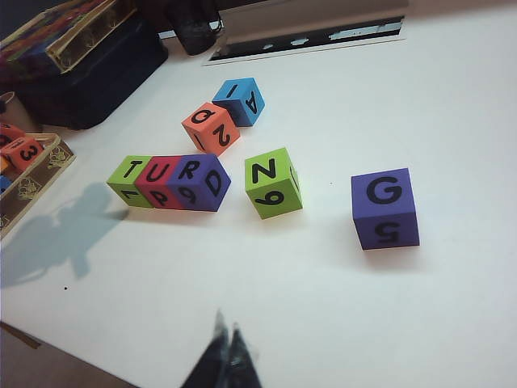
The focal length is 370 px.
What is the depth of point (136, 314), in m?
0.394
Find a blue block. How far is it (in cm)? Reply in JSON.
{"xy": [239, 96], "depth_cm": 51.9}
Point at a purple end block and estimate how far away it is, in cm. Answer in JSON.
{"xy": [383, 204], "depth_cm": 31.3}
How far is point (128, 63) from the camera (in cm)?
76.4
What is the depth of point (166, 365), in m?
0.342
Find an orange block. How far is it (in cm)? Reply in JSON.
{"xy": [211, 128], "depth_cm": 50.4}
